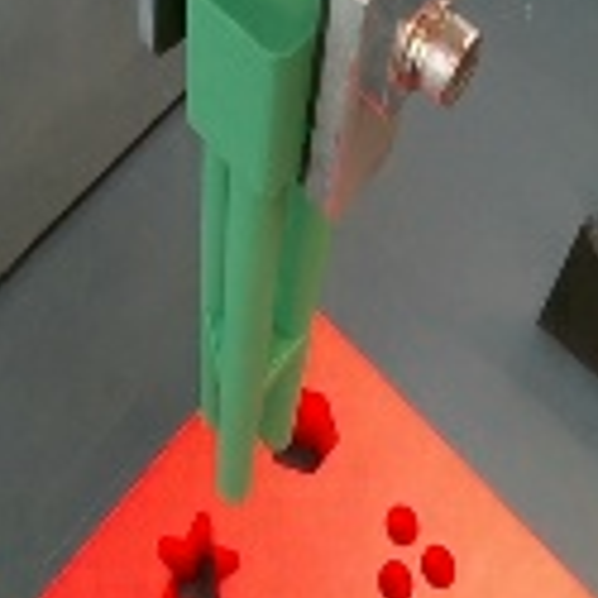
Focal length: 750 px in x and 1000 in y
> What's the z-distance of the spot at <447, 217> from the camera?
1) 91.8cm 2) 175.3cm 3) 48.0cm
3)
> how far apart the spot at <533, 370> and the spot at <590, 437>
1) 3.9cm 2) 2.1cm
1)
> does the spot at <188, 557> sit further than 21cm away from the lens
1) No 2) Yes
2)
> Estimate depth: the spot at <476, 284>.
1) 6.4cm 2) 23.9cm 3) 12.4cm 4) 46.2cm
4)
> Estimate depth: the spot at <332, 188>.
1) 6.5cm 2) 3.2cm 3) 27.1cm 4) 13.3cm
4)
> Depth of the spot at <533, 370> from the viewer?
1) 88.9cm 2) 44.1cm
2)
